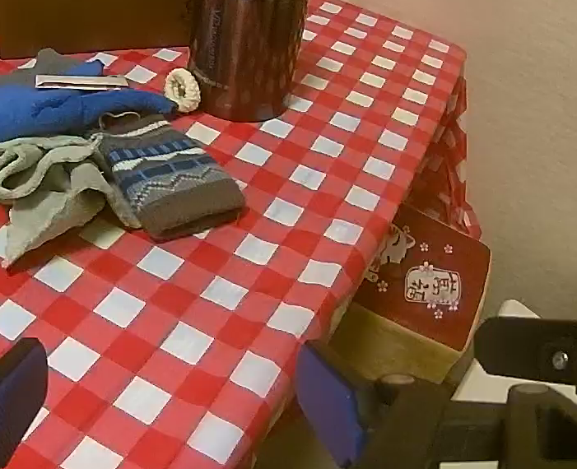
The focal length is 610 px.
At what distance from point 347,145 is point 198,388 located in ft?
1.055

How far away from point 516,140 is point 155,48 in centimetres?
56.3

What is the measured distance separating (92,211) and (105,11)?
0.298 meters

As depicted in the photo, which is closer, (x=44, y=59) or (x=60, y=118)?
(x=60, y=118)

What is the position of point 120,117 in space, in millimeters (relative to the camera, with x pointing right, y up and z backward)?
(-154, 109, -549)

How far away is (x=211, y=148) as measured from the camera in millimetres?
577

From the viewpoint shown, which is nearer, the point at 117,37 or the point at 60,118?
the point at 60,118

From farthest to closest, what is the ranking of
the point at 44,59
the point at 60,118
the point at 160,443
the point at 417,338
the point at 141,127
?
the point at 417,338, the point at 44,59, the point at 141,127, the point at 60,118, the point at 160,443

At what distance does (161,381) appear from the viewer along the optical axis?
390mm

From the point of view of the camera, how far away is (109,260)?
45.5 centimetres

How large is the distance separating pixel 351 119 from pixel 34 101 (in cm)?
33.0

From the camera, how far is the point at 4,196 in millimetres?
423

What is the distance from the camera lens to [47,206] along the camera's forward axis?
431 mm

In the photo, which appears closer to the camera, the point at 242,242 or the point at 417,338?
the point at 242,242

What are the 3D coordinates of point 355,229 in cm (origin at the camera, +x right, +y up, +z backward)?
(5.8, 0.4, -53.0)

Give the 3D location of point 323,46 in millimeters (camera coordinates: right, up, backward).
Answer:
(49, 239, -765)

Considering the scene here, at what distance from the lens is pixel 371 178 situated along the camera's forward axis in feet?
1.933

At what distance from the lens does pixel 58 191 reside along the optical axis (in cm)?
45.0

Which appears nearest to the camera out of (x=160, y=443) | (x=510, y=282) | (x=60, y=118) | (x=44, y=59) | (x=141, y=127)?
(x=160, y=443)

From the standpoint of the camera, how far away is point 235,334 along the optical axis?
428 millimetres

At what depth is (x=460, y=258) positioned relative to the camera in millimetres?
892

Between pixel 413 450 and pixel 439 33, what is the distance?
0.872m

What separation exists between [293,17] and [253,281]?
0.258m
